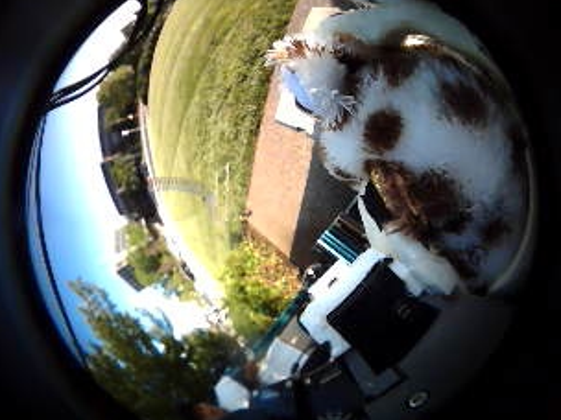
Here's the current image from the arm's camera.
**What's the difference between how far the spot at pixel (266, 256) is and how far the spot at pixel (255, 288) is from the camera? In feet, please. Reply in plain English.**
1.2 feet more distance.

**Which is at a greater distance from the camera, the spot at pixel (238, 151) or the spot at pixel (255, 100)? Reply in plain English.**
That would be the spot at pixel (238, 151).

**How far back is the spot at pixel (261, 183) relative to the spot at pixel (286, 148), as seen by the camera? In feet, please. Reply in plain English.**
My estimate is 1.3 feet.

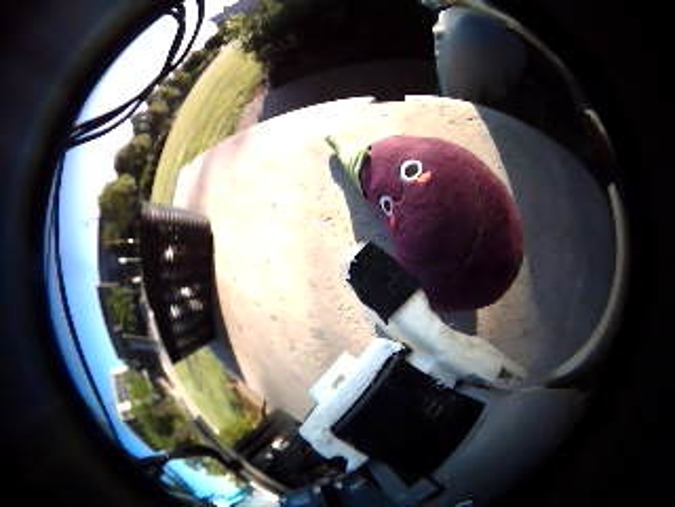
**Which is at a greater distance from the camera, the spot at pixel (420, 254) or the spot at pixel (319, 279)? Reply in plain English.**
That would be the spot at pixel (319, 279).

**How far back is the spot at pixel (271, 364) relative to the spot at pixel (418, 250), as seen by the camera? In feet, please. Reply in plain English.**
My estimate is 0.5 feet.

